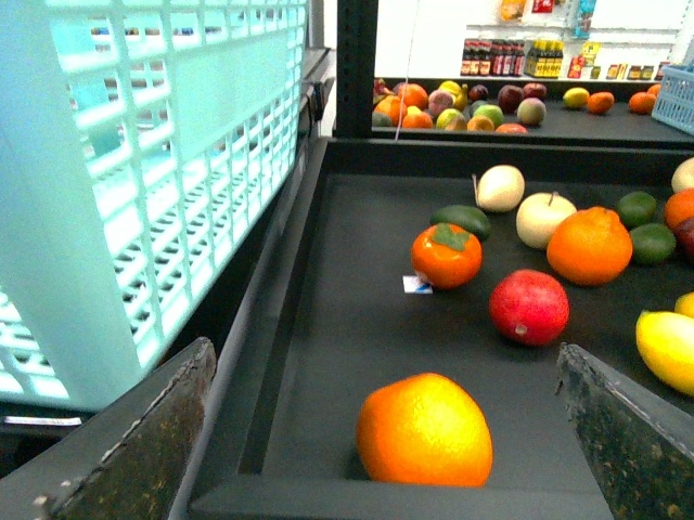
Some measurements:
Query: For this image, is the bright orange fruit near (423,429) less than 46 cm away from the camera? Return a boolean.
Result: true
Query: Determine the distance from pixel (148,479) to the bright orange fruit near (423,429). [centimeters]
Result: ~26.2 cm
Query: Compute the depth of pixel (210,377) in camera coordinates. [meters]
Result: ~0.099 m
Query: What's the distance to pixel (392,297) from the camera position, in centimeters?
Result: ~58.0 cm
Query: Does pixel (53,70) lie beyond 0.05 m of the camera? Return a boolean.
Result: true
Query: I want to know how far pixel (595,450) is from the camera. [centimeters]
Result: ~8.7 cm
